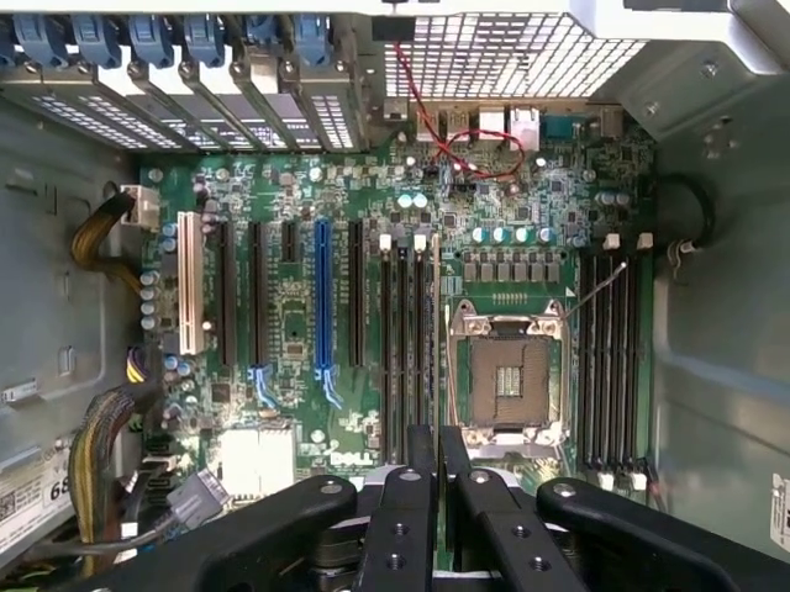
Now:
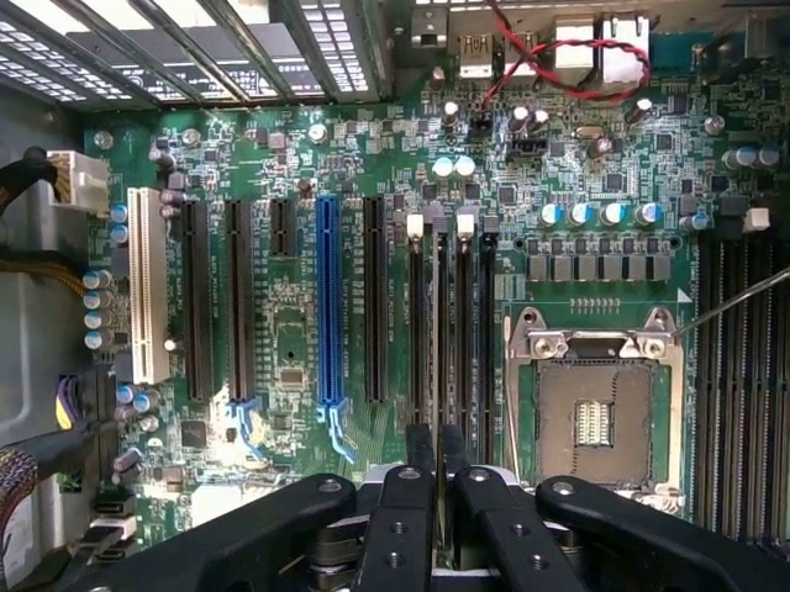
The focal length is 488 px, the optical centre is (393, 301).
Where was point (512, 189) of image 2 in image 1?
[453, 216]
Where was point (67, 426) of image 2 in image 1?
[140, 380]
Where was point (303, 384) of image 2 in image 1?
[303, 355]
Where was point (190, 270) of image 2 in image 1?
[222, 272]
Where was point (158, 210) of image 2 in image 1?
[199, 228]
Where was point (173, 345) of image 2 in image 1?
[209, 326]
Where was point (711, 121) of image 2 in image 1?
[587, 173]
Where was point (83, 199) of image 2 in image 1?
[144, 219]
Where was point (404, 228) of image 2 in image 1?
[377, 243]
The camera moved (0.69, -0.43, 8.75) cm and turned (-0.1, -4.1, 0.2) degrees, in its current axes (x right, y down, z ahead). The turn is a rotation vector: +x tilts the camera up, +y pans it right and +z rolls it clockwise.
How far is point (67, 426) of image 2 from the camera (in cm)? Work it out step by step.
Same point in image 1: (140, 380)
Lens distortion: small
With the camera's turn undone = (140, 380) rotated by (0.1, 4.1, -0.2) degrees = (183, 377)
Disparity in x = 183 − 67 = 116 px
Pixels from centre = 183 − 393 = -210 px
Depth = (focal length × move right − pixels from centre × move ahead) / disparity = (488 × 0.69 − (-210) × 8.75) / 116 = (336.72 − (-1837.5)) / 116 = 2174.22 / 116 = 18.7 cm
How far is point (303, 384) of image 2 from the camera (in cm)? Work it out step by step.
Same point in image 1: (303, 355)
Lens distortion: small
With the camera's turn undone = (303, 355) rotated by (0.1, 4.1, -0.2) degrees = (339, 354)
Disparity in x = 339 − 303 = 36 px
Pixels from centre = 339 − 393 = -54 px
Depth = (focal length × move right − pixels from centre × move ahead) / disparity = (488 × 0.69 − (-54) × 8.75) / 36 = (336.72 − (-472.5)) / 36 = 809.22 / 36 = 22.5 cm
